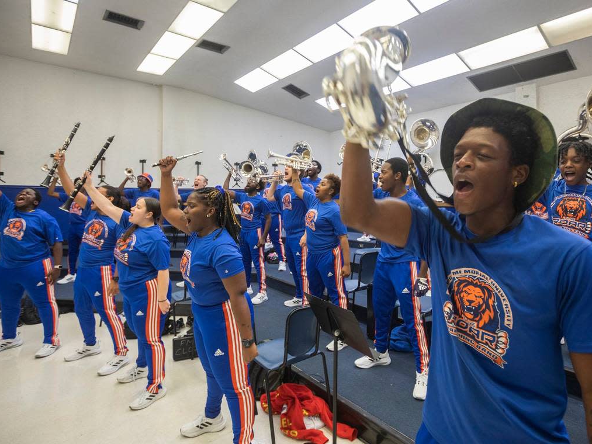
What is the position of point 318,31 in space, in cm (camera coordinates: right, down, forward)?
(46, -392, 682)

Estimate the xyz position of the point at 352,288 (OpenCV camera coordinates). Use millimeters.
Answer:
(767, 894, 4457)

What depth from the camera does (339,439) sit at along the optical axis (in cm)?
268

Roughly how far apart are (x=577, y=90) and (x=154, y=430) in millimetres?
9461

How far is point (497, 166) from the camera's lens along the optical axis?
927 millimetres

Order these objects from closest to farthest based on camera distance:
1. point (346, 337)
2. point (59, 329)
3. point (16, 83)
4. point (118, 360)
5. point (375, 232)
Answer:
point (375, 232), point (346, 337), point (118, 360), point (59, 329), point (16, 83)

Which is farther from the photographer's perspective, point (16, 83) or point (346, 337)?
point (16, 83)

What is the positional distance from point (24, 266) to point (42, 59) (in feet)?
23.5

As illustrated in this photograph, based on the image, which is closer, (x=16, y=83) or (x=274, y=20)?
(x=274, y=20)

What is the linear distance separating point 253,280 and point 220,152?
566 centimetres

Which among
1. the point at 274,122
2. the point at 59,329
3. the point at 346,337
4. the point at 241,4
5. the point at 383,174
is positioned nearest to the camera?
the point at 346,337

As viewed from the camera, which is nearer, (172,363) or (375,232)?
(375,232)

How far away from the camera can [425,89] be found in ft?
28.2

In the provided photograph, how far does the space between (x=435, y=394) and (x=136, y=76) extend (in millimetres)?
11034

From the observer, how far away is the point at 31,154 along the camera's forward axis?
28.4 feet

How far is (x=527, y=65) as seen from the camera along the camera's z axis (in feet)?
22.4

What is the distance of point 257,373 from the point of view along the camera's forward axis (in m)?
3.40

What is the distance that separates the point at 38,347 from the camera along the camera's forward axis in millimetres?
4574

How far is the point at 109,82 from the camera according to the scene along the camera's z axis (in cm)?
963

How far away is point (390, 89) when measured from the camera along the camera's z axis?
769 millimetres

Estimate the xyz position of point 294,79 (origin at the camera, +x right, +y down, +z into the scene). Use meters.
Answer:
(-0.04, -3.95, 9.21)

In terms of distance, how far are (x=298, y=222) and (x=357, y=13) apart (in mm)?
4173

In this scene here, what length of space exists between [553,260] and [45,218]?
17.2 feet
